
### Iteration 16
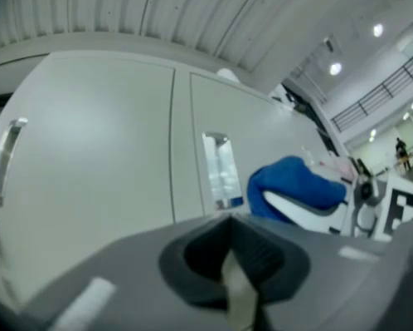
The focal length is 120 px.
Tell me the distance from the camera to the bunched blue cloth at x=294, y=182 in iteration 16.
About 10.9 cm
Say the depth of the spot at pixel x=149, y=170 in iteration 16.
About 13.1 cm

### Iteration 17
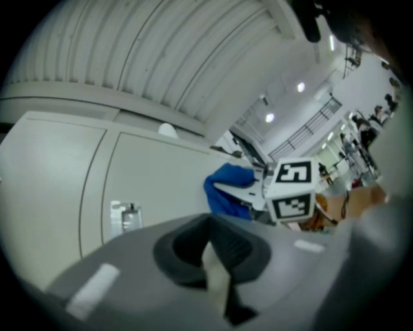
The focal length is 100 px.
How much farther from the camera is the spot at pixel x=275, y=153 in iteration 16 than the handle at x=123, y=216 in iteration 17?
12.3 cm
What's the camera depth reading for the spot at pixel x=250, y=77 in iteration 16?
About 112.7 cm
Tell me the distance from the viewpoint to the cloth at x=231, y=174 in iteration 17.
About 19.0 cm
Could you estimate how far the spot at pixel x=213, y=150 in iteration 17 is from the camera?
About 36.2 cm
